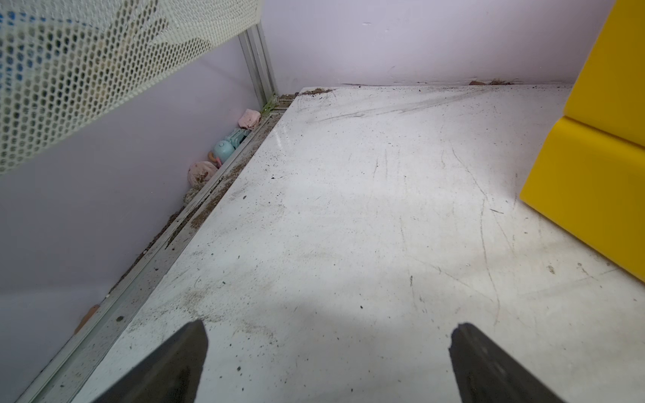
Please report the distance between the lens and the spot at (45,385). Relative to the camera, the spot at (45,385) sits at a depth of 207 millimeters.
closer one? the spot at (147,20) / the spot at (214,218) Out of the spot at (147,20) and the spot at (214,218), closest to the camera is the spot at (147,20).
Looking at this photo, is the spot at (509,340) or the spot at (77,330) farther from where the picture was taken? Seen from the camera, of the spot at (509,340) and the spot at (77,330) the further one is the spot at (77,330).
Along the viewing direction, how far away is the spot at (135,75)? The spot at (135,75) is at a depth of 150 millimeters.
